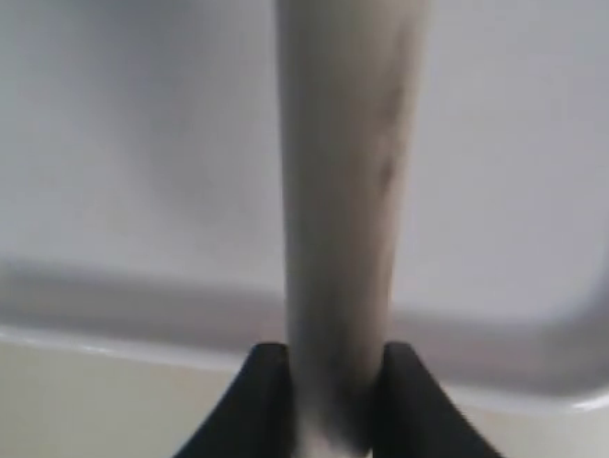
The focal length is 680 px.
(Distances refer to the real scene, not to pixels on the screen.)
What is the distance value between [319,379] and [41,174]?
101 mm

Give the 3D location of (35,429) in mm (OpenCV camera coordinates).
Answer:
(-82, 61, 216)

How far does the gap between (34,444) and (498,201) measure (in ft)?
0.526

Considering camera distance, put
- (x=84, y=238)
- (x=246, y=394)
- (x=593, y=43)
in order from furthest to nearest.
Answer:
(x=84, y=238), (x=593, y=43), (x=246, y=394)

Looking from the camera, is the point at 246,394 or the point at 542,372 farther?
the point at 542,372

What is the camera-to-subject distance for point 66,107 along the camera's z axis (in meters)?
0.161

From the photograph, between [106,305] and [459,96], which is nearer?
[459,96]

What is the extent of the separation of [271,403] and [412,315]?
0.085 meters

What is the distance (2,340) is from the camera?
0.200 m

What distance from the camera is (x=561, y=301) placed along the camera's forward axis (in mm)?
164

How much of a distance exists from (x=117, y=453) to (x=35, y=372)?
36mm

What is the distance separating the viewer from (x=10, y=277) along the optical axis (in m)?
0.185

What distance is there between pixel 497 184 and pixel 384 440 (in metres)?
0.074

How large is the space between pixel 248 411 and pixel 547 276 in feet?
0.316

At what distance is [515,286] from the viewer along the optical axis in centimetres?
16.5

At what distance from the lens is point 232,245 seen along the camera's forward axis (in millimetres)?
172

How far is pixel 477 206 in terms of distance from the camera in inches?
6.17

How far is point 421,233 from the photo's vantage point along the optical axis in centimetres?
16.2

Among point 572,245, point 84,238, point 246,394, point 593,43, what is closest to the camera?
point 246,394

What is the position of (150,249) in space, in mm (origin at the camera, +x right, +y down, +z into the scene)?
(-39, 5, 177)

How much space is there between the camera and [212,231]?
17.1 cm

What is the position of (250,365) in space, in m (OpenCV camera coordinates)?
(-0.008, 0.021, 0.106)

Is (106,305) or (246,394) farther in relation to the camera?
(106,305)
